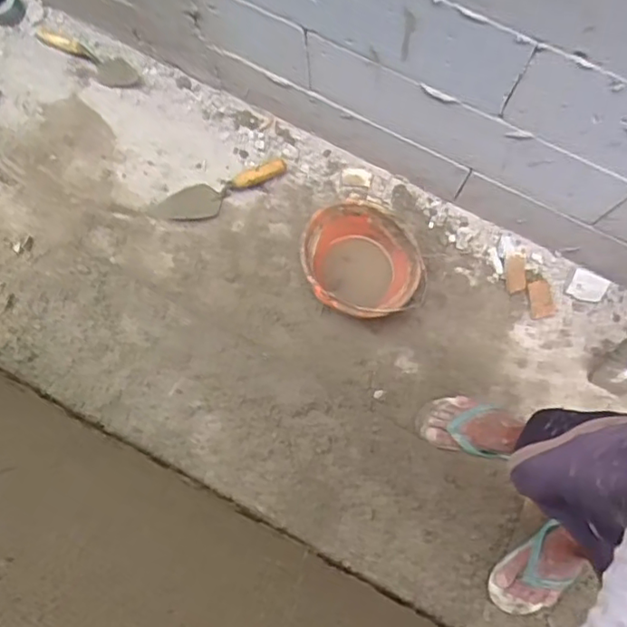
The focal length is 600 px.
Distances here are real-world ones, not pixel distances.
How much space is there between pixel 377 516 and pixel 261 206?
72.8 cm

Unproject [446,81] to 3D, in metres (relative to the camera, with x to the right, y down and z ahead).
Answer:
(0.213, -0.373, 0.966)

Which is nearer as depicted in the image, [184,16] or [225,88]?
[184,16]

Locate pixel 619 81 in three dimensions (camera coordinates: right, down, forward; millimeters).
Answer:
(393, -298, 774)

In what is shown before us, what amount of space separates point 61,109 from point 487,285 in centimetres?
111.5

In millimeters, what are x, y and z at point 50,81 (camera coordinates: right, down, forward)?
(-646, -571, 1477)

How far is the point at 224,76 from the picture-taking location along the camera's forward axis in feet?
4.442

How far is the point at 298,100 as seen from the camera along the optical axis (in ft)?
4.190

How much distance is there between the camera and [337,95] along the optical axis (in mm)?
1178

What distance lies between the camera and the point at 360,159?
139.7cm

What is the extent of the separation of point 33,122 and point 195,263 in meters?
0.550

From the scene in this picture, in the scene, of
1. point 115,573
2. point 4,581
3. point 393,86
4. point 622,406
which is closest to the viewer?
point 4,581

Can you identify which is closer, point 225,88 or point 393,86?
point 393,86

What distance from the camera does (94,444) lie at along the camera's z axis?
109.3cm

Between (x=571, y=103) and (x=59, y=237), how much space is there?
3.691 ft

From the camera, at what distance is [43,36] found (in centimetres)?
147.7

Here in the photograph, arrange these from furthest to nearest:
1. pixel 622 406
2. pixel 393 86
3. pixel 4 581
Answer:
pixel 622 406
pixel 393 86
pixel 4 581

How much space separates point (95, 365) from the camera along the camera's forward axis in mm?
1334

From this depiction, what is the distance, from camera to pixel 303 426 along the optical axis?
1295 mm

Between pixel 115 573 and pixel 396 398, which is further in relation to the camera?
pixel 396 398

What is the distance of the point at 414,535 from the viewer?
1.245 meters

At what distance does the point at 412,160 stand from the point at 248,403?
0.633 meters

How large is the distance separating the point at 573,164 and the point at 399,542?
800mm
